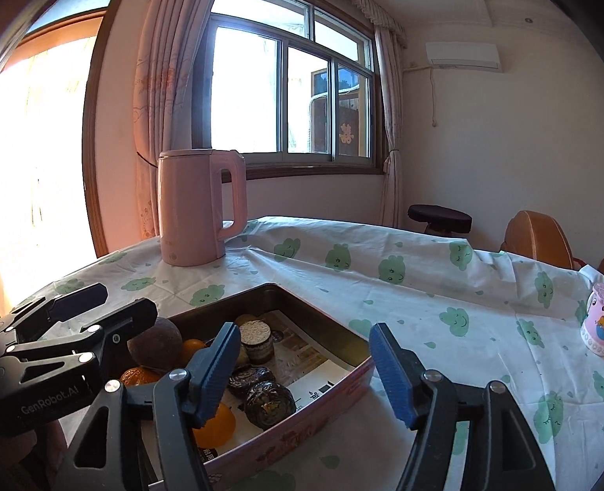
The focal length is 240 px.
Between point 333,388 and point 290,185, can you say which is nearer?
point 333,388

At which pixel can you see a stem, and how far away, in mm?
[156, 342], 149 mm

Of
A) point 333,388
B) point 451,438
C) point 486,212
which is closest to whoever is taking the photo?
point 451,438

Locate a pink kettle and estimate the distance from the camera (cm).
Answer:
[200, 209], 40.5 cm

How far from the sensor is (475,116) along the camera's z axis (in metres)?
1.632

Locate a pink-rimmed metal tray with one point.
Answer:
(324, 390)

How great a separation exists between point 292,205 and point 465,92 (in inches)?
82.77

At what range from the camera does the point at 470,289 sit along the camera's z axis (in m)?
0.297

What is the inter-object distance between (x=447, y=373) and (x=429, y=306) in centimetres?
12.4

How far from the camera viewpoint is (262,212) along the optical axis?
4.625 feet

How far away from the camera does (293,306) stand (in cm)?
25.2

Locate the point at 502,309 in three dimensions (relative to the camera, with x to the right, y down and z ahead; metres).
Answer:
(0.303, 0.090, 0.261)

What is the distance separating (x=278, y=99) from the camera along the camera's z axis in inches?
53.62

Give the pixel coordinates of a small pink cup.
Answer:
[599, 327]

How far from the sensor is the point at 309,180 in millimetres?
1603

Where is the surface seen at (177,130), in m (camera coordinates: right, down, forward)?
(-0.551, -0.520, 0.885)

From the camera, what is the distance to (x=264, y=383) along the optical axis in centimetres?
14.7

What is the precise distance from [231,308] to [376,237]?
0.892 feet

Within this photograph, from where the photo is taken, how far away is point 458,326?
0.244m

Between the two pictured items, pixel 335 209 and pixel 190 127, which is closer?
pixel 190 127

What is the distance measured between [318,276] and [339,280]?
34 millimetres
